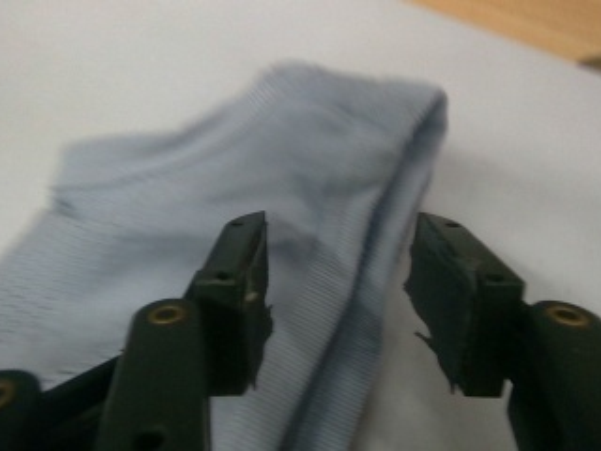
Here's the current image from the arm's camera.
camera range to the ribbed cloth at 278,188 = 14.5 cm
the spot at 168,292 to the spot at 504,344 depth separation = 6.2 cm
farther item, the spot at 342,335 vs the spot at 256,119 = the spot at 256,119
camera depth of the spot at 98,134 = 18.2 cm
